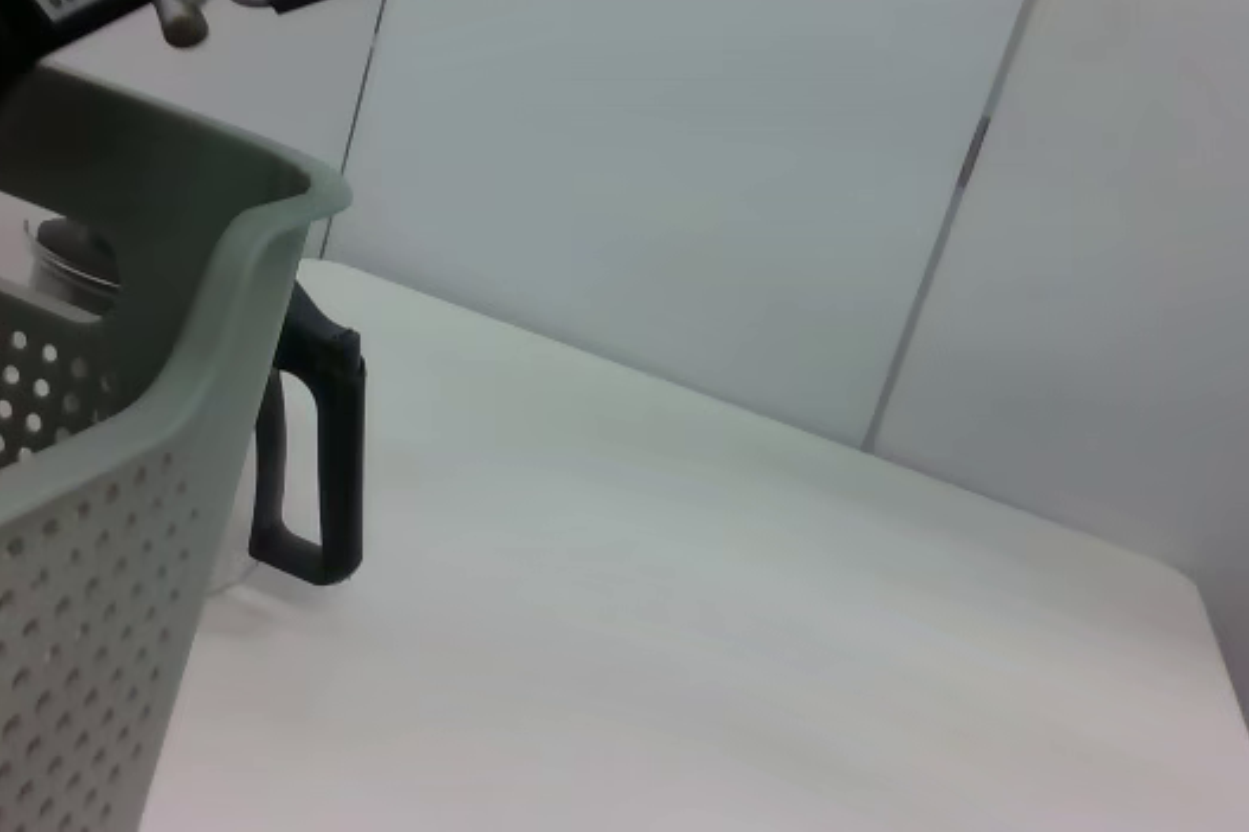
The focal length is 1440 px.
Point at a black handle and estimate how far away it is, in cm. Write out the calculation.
Location: (316, 352)
Endpoints: (304, 581), (312, 302)
Size in the image = sqrt((312 - 304)**2 + (581 - 302)**2) = 279 px
Actual size ~ 10.1 cm
Depth = focal length * actual size / size in the image = 1440 * 10.1 / 279 = 52.1 cm
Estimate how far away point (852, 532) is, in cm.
77.8
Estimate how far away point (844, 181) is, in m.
0.90
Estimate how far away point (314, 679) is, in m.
0.50
